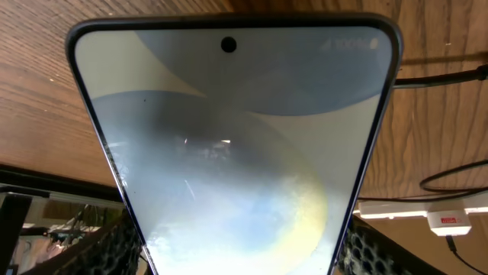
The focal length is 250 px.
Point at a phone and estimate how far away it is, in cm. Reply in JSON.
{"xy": [236, 100], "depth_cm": 5.8}
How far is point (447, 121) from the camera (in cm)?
16.9
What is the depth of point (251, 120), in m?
0.060
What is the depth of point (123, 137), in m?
0.064
